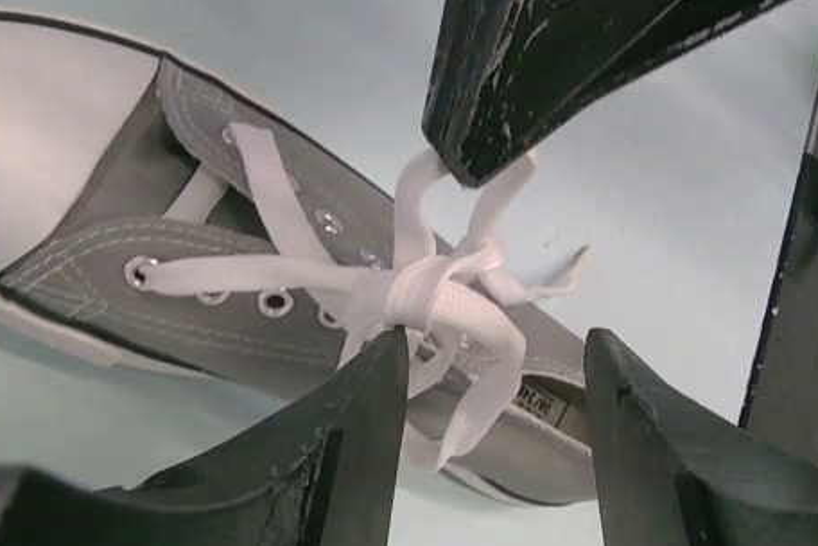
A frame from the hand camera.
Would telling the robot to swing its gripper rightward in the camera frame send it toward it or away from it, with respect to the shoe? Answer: Away from it.
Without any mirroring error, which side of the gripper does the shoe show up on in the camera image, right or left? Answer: Left.
